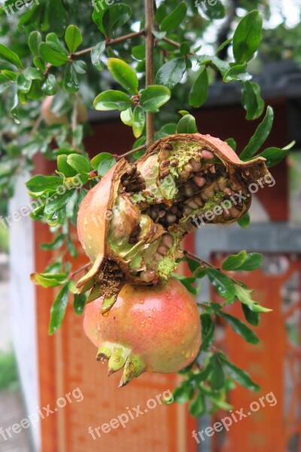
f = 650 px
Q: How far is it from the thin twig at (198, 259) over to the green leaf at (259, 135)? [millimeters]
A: 98mm
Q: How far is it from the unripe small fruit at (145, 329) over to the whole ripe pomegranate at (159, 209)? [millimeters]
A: 73mm
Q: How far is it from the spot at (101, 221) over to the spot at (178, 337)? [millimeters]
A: 91mm
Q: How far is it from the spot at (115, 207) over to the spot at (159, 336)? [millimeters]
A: 83mm
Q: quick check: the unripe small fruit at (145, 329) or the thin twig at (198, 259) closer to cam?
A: the unripe small fruit
